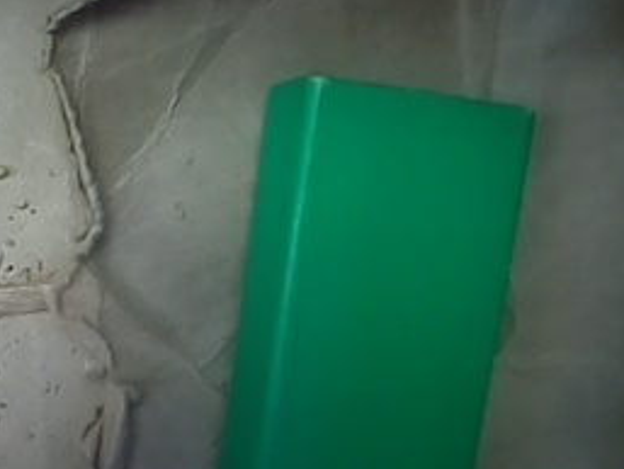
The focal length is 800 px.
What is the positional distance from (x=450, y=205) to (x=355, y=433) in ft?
0.10

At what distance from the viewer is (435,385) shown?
10.0cm

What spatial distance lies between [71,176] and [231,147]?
22 mm

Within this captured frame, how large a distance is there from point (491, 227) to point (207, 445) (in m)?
0.05

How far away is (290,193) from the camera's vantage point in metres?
0.10

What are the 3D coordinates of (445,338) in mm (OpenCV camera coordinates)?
(16, 12, 101)

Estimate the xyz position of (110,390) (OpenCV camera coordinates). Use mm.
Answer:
(-27, 21, 106)

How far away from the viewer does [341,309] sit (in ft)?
0.32

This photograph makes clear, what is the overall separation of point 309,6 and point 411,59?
0.051 feet

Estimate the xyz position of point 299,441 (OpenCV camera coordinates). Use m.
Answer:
(-0.001, 0.024, 0.095)

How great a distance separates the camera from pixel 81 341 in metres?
0.11

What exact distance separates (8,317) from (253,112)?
44 mm

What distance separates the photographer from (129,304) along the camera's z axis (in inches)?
4.24

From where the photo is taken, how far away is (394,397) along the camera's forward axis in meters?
0.10

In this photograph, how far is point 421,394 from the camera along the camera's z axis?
10.0 cm

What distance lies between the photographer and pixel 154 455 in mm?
108

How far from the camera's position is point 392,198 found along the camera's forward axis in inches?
3.89
